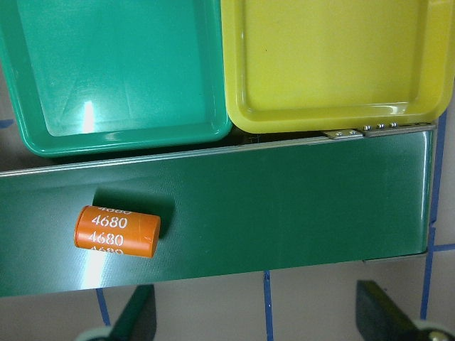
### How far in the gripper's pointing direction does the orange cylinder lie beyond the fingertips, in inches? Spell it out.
seven inches

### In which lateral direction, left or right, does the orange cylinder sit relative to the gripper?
left

